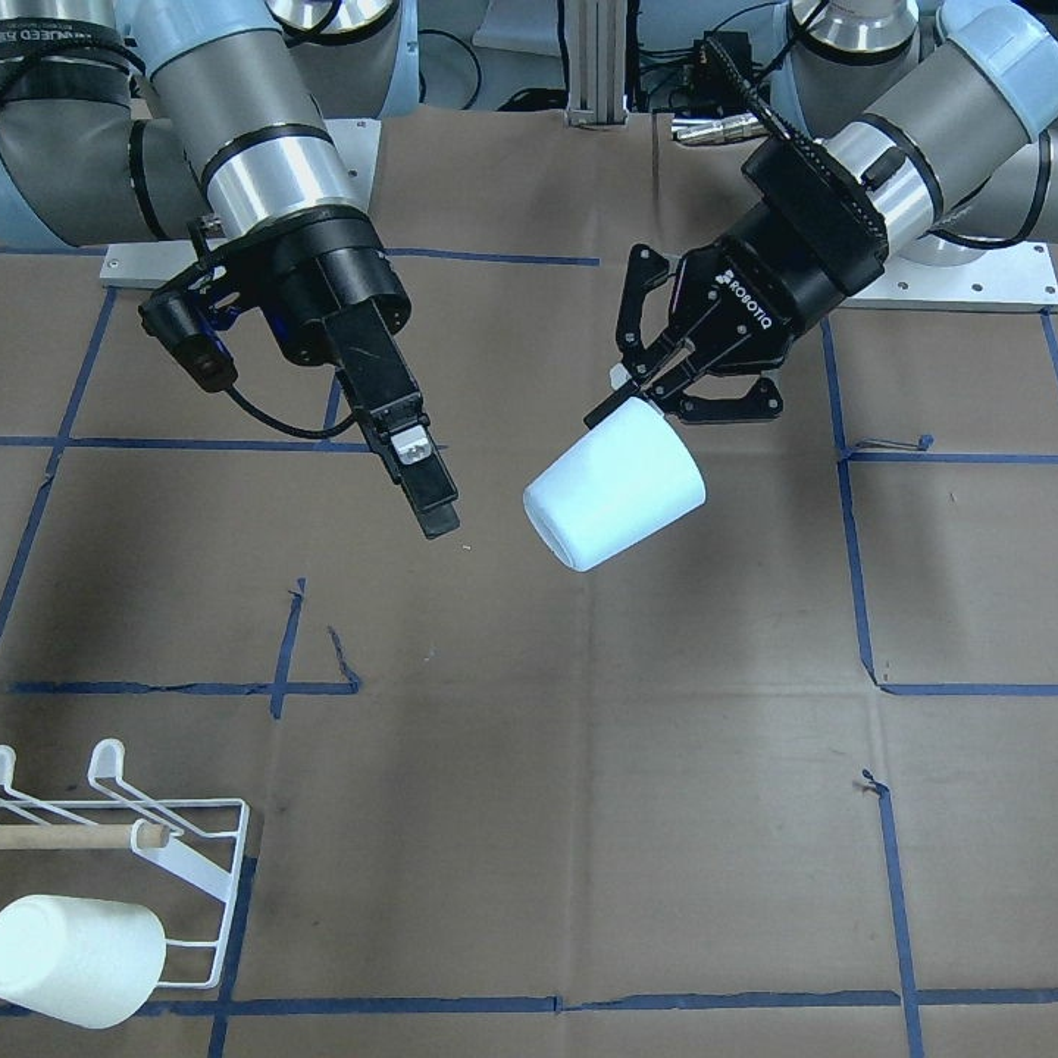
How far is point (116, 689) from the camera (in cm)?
83.4
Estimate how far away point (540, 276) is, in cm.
108.6
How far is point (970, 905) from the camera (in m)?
0.78
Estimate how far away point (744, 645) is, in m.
0.88
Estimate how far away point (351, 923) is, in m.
0.76
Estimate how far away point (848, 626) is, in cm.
89.8
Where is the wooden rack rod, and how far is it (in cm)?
(130, 833), 60.9 cm
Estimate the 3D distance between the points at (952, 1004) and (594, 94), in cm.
97.8
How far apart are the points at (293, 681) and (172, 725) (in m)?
0.10
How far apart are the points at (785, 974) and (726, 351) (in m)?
0.46
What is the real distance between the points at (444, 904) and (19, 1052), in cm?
29.4
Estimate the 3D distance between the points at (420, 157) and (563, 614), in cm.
59.7
